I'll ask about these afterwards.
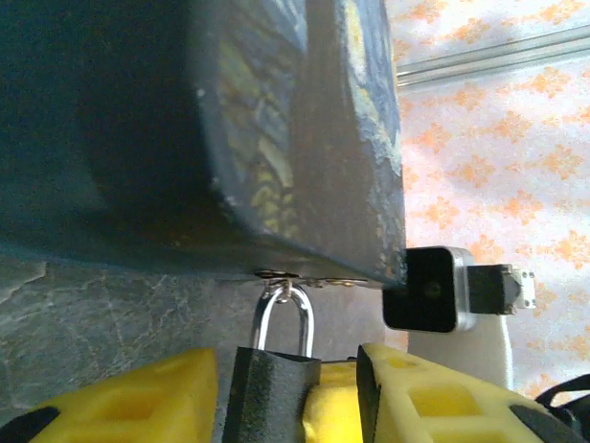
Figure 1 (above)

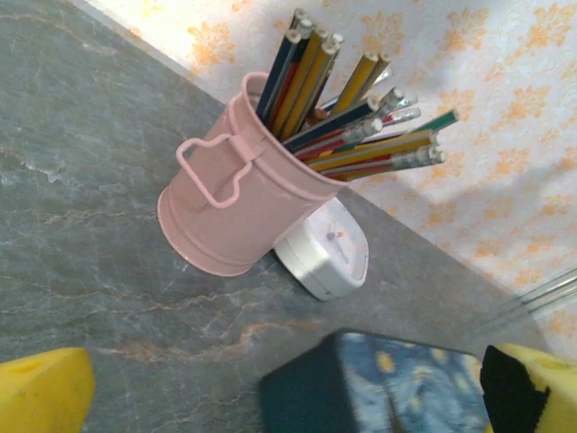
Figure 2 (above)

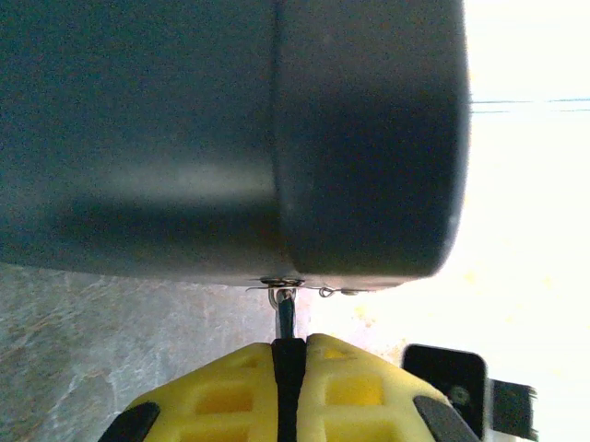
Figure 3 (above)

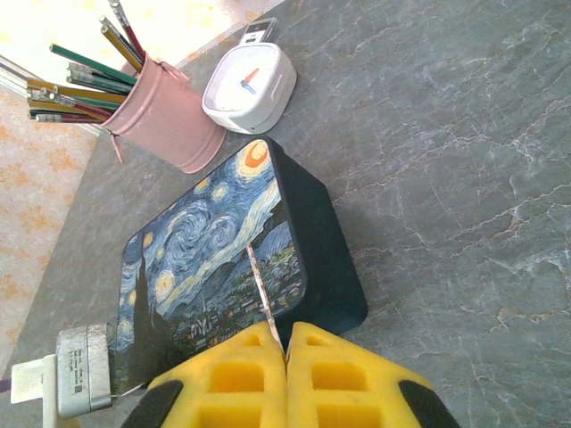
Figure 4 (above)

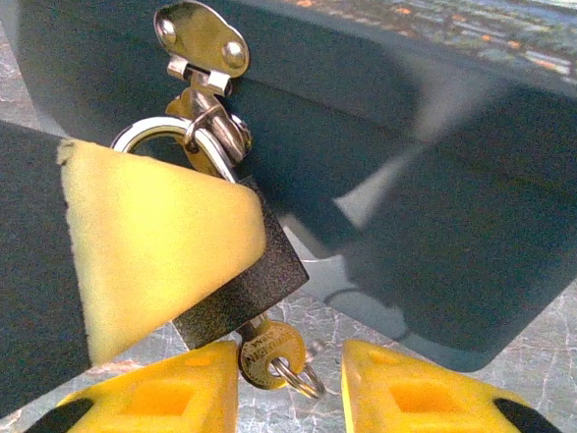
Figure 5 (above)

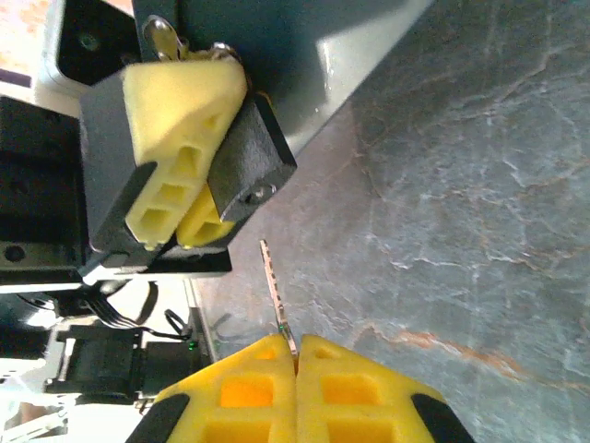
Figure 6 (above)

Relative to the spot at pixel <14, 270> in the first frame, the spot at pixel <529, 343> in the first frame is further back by 19.1 in.
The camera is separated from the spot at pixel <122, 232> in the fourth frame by 19.5 in.
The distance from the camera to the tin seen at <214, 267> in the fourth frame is 8.6 in.
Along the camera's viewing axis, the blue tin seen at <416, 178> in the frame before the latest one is 3.2 in out.
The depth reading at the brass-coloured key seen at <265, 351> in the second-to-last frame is 3.8 in.
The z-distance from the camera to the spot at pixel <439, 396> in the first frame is 2.8 in.
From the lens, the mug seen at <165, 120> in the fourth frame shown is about 14.4 in away.
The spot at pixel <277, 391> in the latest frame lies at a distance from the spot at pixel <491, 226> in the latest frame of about 3.6 in.
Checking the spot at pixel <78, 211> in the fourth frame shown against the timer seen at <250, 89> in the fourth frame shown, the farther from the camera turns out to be the spot at pixel <78, 211> in the fourth frame shown.
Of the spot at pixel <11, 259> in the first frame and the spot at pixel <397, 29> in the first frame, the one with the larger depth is the spot at pixel <397, 29> in the first frame.
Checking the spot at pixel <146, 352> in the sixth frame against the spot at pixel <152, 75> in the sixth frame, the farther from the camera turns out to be the spot at pixel <146, 352> in the sixth frame.
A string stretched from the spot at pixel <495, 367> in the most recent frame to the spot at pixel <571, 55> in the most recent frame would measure 3.8 in.
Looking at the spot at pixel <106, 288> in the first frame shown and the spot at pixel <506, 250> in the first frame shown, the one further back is the spot at pixel <506, 250> in the first frame shown.
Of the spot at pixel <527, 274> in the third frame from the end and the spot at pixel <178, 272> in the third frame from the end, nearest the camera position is the spot at pixel <527, 274> in the third frame from the end.
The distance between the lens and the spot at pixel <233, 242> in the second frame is 10.3 in.
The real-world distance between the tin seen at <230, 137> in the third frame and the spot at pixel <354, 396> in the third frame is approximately 2.2 in.
